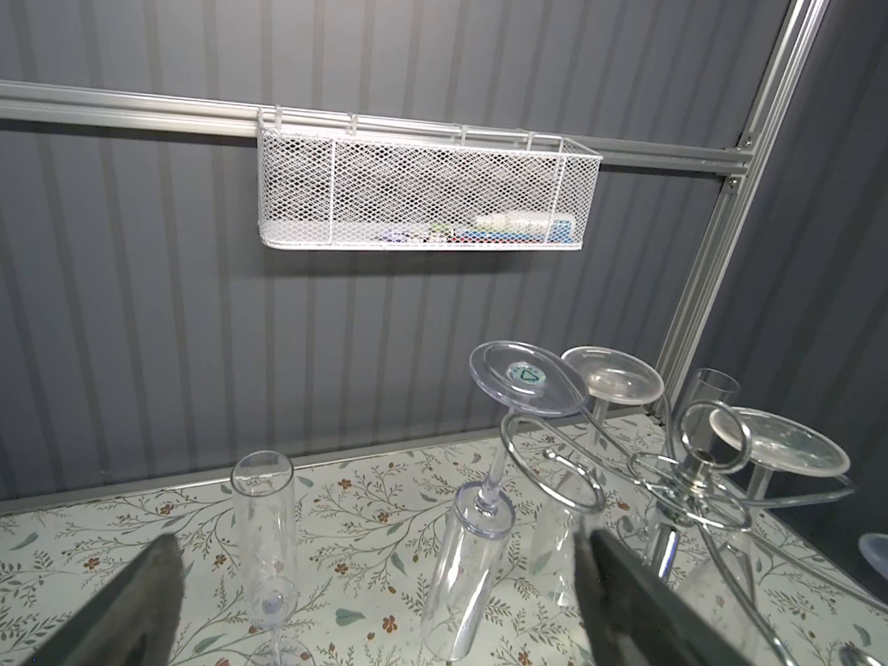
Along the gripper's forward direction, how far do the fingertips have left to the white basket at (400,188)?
401 mm.
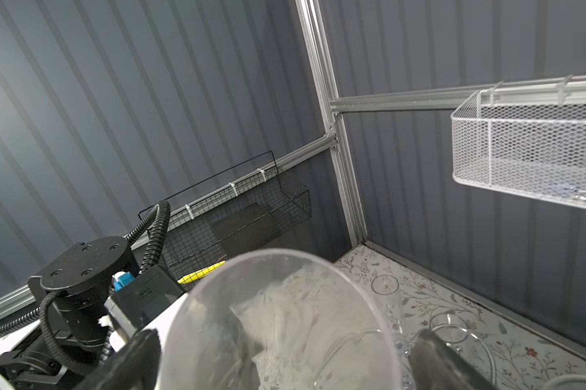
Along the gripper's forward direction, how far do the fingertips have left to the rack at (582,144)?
253 mm.
